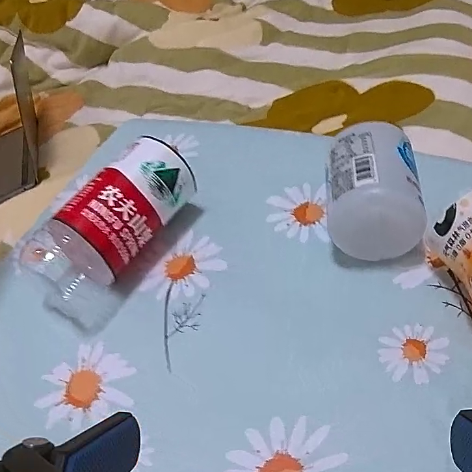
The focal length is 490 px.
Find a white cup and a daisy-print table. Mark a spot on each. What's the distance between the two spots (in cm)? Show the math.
White cup: at (373, 192), depth: about 27.0 cm
Daisy-print table: at (279, 350), depth: about 28.3 cm
Difference in the image plane: about 10.5 cm
Depth difference = 28.3 - 27.0 = 1.3 cm
Straight-line distance = sqrt(difference in the image plane^2 + depth difference^2) = sqrt(10.5^2 + 1.3^2) = 10.6 cm
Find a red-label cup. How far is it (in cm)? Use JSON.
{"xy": [116, 228], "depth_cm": 28.7}
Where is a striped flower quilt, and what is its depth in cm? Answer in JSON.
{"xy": [370, 43], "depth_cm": 82.2}
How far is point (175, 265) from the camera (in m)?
0.325
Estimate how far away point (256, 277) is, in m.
0.313
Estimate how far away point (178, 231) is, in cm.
34.3
